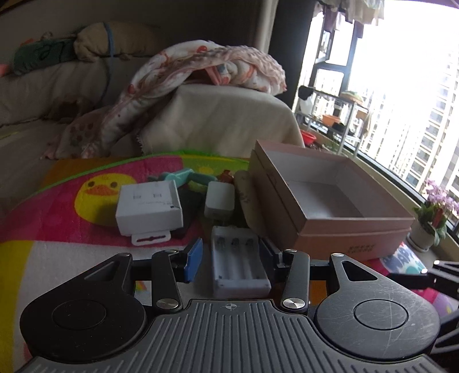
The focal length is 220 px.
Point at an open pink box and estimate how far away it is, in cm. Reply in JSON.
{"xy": [353, 238], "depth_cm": 19.6}
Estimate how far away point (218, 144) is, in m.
0.43
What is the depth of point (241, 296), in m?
0.17
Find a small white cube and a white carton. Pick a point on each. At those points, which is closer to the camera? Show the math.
Small white cube: at (219, 201), depth ≈ 25.1 cm
White carton: at (149, 209), depth ≈ 20.0 cm
Comparison: 20.0 < 25.1
Closer to the camera: white carton
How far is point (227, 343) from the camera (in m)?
0.04
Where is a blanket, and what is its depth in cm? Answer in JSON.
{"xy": [174, 71], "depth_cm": 36.3}
